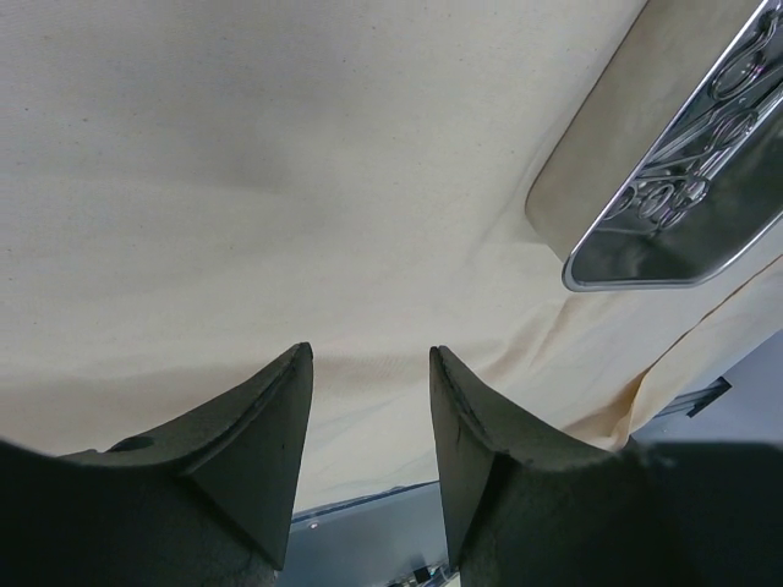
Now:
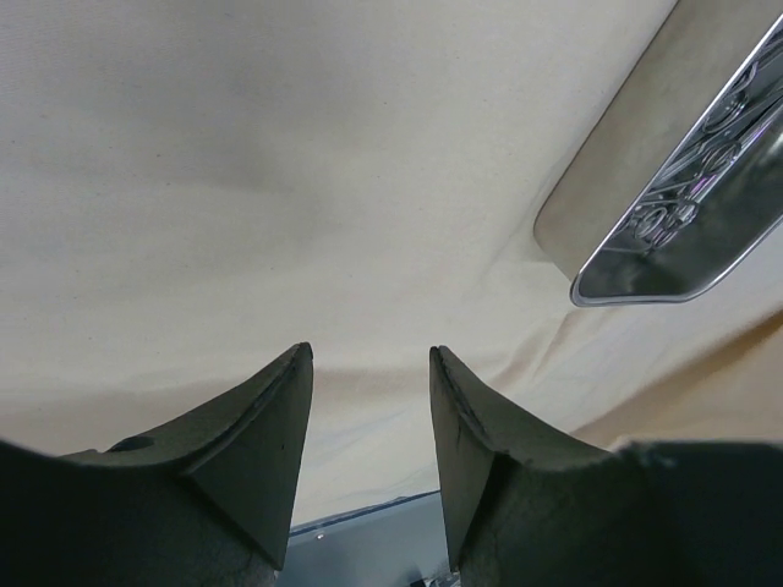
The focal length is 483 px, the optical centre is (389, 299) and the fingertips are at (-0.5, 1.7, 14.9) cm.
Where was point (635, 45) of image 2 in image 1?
out of view
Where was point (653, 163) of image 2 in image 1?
[652, 132]
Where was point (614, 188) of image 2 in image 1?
[610, 161]
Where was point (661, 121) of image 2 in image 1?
[662, 83]
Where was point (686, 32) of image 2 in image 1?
out of view
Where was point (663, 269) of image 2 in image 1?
[671, 251]
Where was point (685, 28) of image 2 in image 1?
out of view
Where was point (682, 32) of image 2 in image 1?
out of view
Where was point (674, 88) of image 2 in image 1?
[678, 44]
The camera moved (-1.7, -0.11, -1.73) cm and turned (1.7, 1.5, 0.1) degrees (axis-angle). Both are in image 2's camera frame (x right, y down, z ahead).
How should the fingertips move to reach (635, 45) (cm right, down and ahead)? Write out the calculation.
In image 1: out of view, so can't triangulate
Depth ≈ 19.9 cm
Right of the camera ≈ 10.3 cm
Down from the camera ≈ -10.6 cm
Offset = (right, down, depth) - fingertips = (10.3, -10.6, 19.9) - (-0.5, 1.7, 14.9) = (10.8, -12.3, 5.0) cm
Between the fingers? no
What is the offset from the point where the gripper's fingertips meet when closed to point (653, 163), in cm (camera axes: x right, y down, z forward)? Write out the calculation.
In image 1: (652, 132)
Lens distortion: small
Corrected for the turn = (652, 132) rotated by (-1.7, -1.5, -0.1) degrees = (633, 150)
Shift in x = 633 - 653 = -20 px
Pixels from centre = 633 - 389 = 244 px
Depth = (focal length · move right - pixels from centre · move ahead) / shift = (483 · (-1.7) - 244 · (-1.73)) / (-20) = (-821.1 - (-422.12)) / (-20) = -398.98 / (-20) = 19.9 cm
Right of the camera ≈ 11.1 cm
Down from the camera ≈ -5.7 cm
Offset = (right, down, depth) - fingertips = (11.1, -5.7, 19.9) - (-0.5, 1.7, 14.9) = (11.6, -7.4, 5.0) cm
Between the fingers? no
